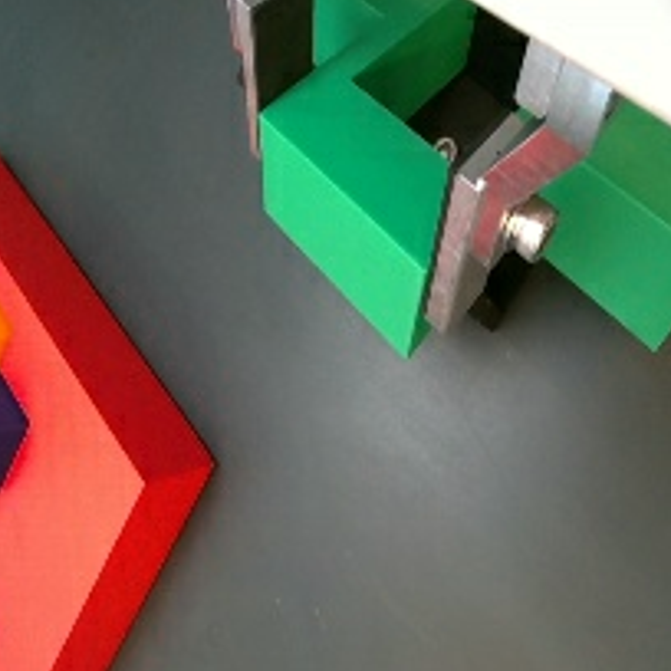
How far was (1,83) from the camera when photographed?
33.2 cm

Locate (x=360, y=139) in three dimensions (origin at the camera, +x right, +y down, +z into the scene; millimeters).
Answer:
(7, -44, 154)

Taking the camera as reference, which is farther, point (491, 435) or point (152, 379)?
point (152, 379)

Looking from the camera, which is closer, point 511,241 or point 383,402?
point 511,241

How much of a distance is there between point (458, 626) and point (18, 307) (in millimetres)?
226

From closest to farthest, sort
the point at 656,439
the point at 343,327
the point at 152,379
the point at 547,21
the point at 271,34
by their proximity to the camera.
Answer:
the point at 547,21, the point at 271,34, the point at 656,439, the point at 343,327, the point at 152,379

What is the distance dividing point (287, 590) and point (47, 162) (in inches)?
9.51

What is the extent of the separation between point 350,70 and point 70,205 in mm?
213

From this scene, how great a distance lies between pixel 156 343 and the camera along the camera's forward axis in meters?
0.276

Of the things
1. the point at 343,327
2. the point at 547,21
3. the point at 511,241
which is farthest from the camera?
the point at 343,327

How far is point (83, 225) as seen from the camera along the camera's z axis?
0.299 meters

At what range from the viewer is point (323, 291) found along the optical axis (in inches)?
9.48

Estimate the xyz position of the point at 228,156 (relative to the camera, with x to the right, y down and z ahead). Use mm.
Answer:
(-55, -70, 263)

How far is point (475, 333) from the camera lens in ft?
0.706

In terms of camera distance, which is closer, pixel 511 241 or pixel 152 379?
pixel 511 241

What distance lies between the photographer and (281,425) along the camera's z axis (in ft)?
0.809

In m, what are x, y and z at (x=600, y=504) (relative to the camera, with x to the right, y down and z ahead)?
(0.100, 0.048, 0.196)

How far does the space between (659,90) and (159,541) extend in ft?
0.797

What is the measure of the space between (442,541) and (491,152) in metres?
0.143

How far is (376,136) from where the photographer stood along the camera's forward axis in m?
0.155

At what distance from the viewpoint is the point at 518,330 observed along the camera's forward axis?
209 mm

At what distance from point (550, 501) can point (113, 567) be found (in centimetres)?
18.4

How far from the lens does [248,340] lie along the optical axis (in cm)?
25.5
